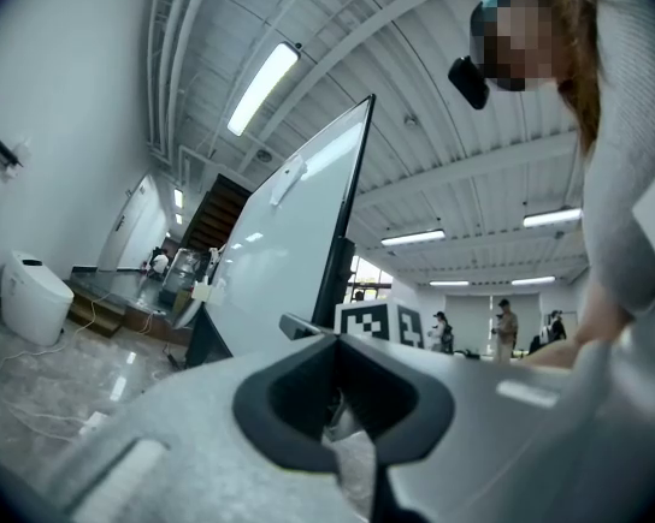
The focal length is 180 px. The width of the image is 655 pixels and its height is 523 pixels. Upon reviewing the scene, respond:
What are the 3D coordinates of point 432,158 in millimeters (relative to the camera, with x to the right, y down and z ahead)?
(1184, -1143, 1665)

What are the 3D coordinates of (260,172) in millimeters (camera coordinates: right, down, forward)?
(-1078, -1414, 2601)

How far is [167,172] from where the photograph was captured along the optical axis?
259.3 cm

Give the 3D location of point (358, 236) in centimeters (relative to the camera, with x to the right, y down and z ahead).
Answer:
(67.2, -54.9, 388.6)

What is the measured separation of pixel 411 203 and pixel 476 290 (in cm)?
370.4

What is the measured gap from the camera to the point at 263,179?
2703 millimetres

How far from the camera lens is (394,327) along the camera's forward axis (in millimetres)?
155

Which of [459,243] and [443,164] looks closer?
[443,164]

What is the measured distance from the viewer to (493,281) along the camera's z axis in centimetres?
375.5

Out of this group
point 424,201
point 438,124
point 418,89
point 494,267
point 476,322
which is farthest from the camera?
point 476,322

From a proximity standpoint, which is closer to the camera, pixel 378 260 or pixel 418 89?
pixel 418 89

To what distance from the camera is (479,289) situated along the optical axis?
411.6 cm

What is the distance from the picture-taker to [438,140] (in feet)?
4.674

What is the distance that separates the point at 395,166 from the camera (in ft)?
6.418

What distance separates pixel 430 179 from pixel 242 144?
252.7 cm

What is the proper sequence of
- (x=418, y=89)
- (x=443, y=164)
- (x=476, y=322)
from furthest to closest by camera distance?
(x=476, y=322) > (x=443, y=164) > (x=418, y=89)

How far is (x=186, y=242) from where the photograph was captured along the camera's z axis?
3051mm

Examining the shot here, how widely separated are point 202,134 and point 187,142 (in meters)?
0.487

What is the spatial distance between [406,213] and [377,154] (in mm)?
1239

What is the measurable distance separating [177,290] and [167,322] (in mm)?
987

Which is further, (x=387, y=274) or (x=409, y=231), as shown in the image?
(x=387, y=274)

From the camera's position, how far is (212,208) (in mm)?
3138

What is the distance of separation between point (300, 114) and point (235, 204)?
7.678 feet
